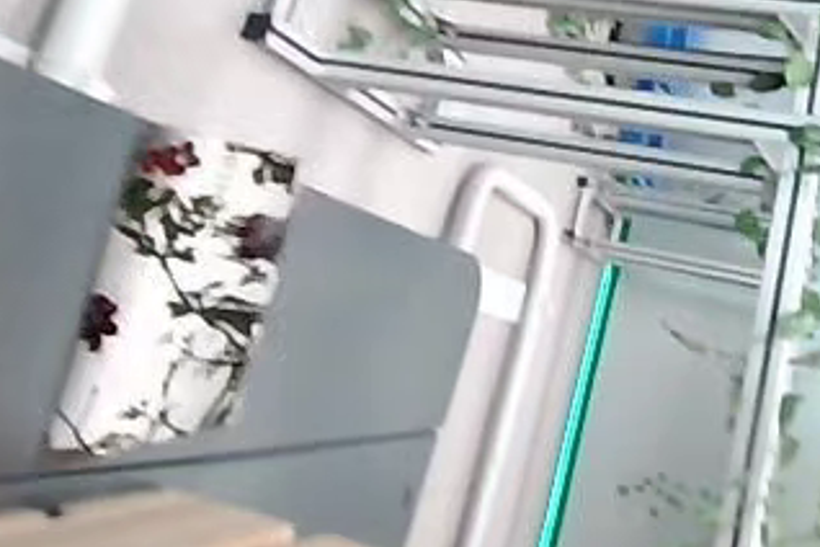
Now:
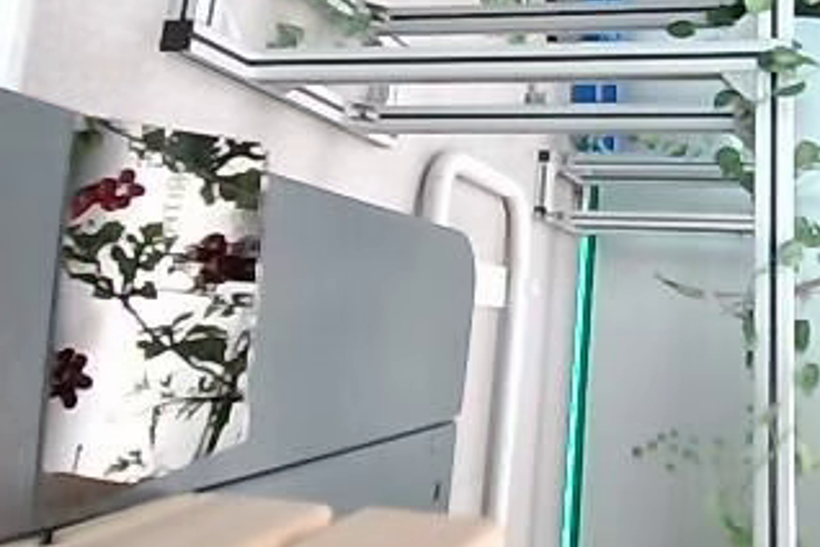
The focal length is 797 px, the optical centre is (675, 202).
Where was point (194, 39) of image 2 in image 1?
[271, 33]
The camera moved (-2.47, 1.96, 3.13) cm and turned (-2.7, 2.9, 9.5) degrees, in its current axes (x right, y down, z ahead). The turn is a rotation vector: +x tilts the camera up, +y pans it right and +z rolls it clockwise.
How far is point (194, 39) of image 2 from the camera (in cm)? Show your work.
In image 1: (271, 33)
Lens distortion: small
With the camera's turn undone = (271, 33) rotated by (2.7, -2.9, -9.5) degrees = (188, 63)
Shift in y = 63 - 39 = 24 px
Pixels from centre = 63 - 202 = -139 px
Depth = (focal length * move down - pixels from centre * move ahead) / shift = (797 * 1.96 - (-139) * 3.13) / 24 = (1562.12 - (-435.07)) / 24 = 1997.19 / 24 = 83.2 cm
